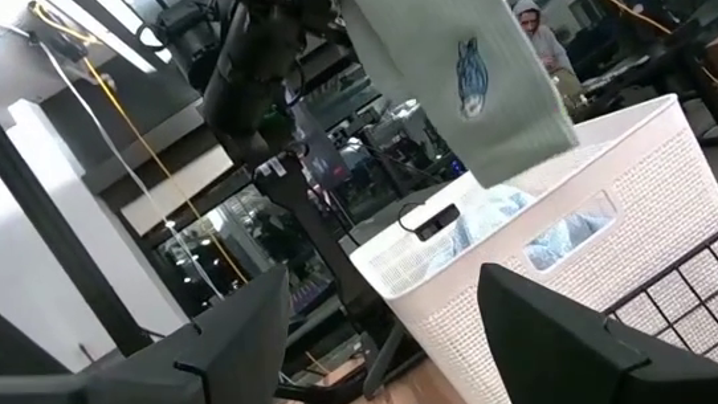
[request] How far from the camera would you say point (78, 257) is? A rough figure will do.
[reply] 27 in
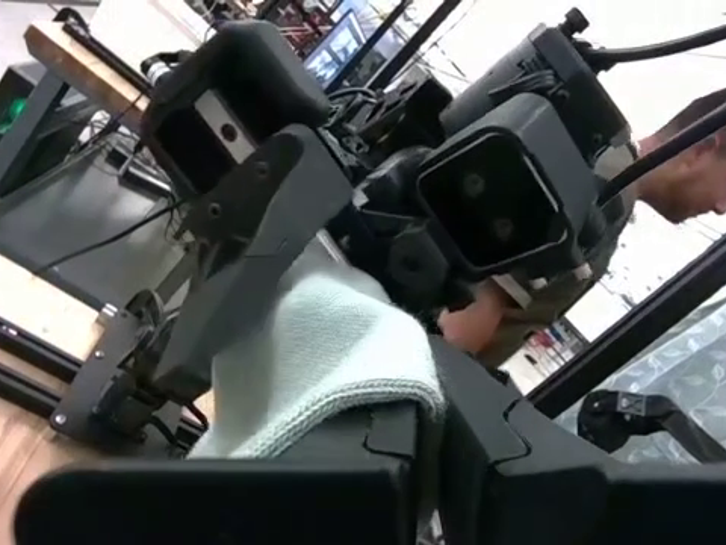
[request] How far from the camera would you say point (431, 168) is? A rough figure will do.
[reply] 7 in
